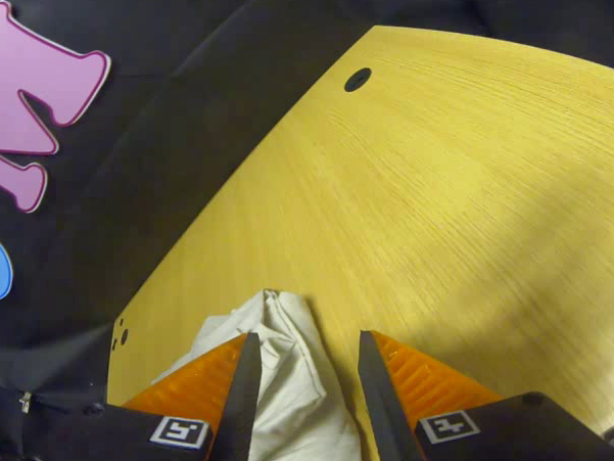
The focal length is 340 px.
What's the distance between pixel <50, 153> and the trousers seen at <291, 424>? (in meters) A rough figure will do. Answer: 0.56 meters
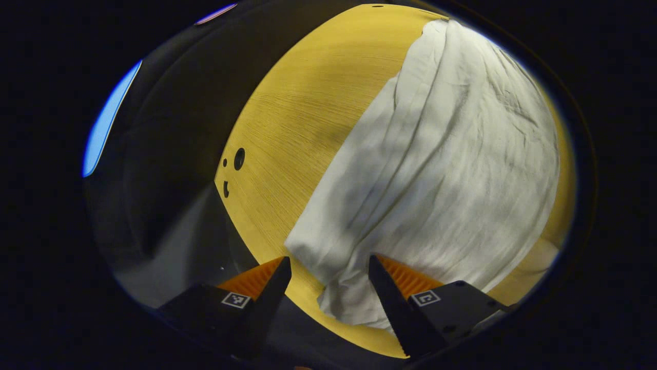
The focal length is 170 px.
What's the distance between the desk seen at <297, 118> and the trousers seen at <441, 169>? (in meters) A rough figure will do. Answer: 0.21 meters
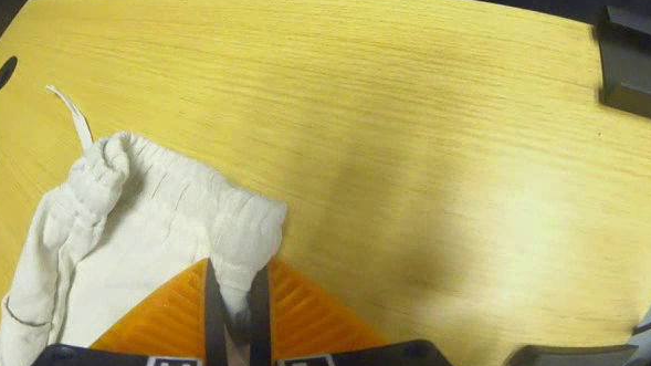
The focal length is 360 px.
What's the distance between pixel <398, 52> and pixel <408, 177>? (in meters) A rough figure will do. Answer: 0.07 meters
